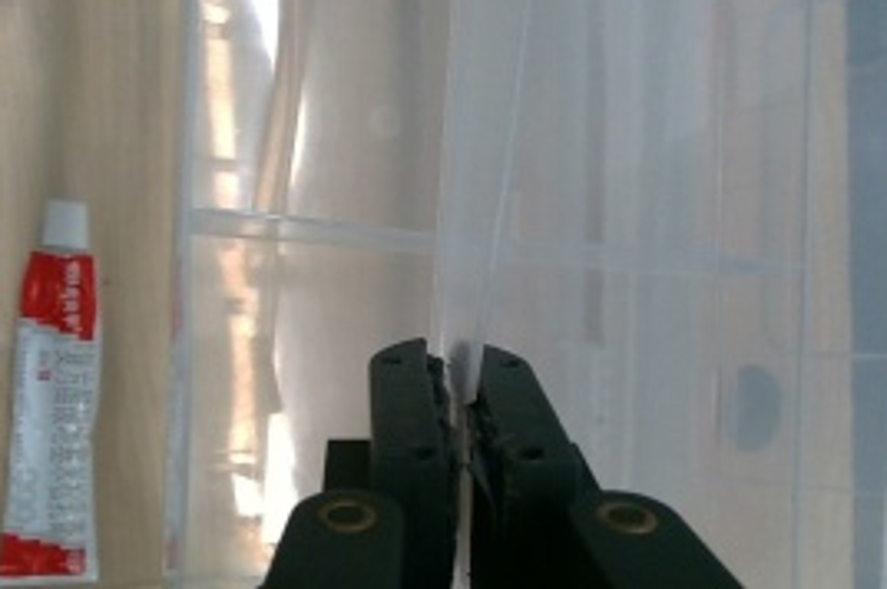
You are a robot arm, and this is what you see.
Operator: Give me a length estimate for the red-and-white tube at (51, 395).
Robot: about 131 mm
